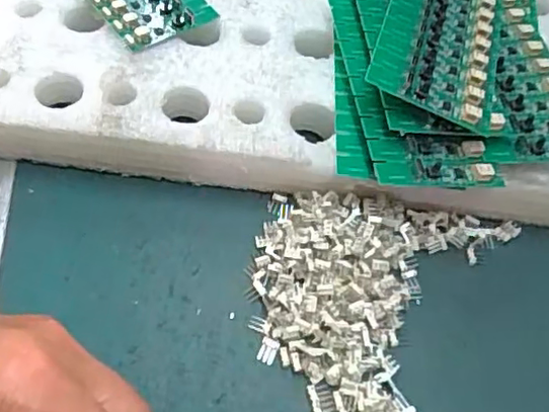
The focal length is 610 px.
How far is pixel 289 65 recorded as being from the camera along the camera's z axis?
0.35 m

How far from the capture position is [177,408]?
0.892 ft

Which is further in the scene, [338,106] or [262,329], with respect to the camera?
[338,106]

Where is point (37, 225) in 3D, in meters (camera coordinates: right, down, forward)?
(-0.125, 0.011, 0.312)

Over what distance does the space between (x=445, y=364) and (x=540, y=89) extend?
15.5 centimetres

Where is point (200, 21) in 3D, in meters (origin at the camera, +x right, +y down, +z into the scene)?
(-0.045, -0.113, 0.358)

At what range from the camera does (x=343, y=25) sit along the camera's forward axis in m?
0.35

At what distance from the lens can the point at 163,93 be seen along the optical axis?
32.4cm

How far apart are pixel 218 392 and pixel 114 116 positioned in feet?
0.47

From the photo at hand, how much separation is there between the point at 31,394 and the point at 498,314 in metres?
0.23

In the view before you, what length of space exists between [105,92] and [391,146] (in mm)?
152

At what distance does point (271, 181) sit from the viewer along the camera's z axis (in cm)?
32.8

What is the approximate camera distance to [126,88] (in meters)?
0.32

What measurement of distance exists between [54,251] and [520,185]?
239mm

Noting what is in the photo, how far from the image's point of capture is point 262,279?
30.8cm

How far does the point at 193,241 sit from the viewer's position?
316 millimetres

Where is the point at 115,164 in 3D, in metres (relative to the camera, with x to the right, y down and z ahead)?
(-0.086, -0.022, 0.321)

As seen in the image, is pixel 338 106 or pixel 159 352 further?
pixel 338 106

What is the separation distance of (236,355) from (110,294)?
6.7 cm

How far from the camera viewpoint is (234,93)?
0.33 m

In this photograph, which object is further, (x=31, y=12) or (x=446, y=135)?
(x=31, y=12)
